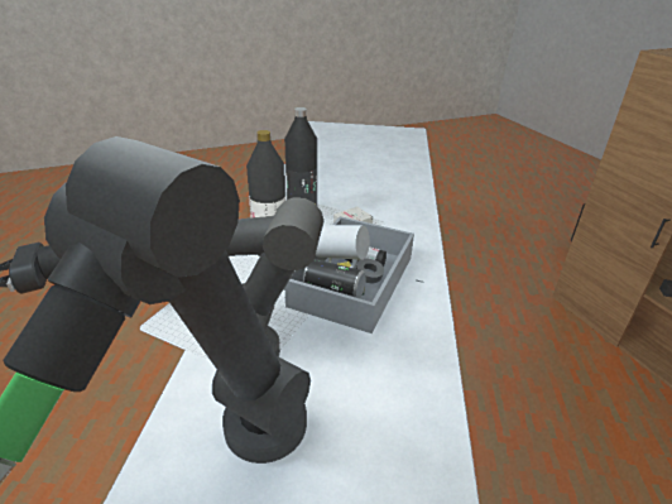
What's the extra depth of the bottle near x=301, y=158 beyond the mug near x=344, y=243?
20.7 centimeters.
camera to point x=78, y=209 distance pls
40.1 centimeters.
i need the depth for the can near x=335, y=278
95.8 centimeters.
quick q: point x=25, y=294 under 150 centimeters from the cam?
No.
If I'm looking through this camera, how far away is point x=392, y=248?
117.2 centimeters.
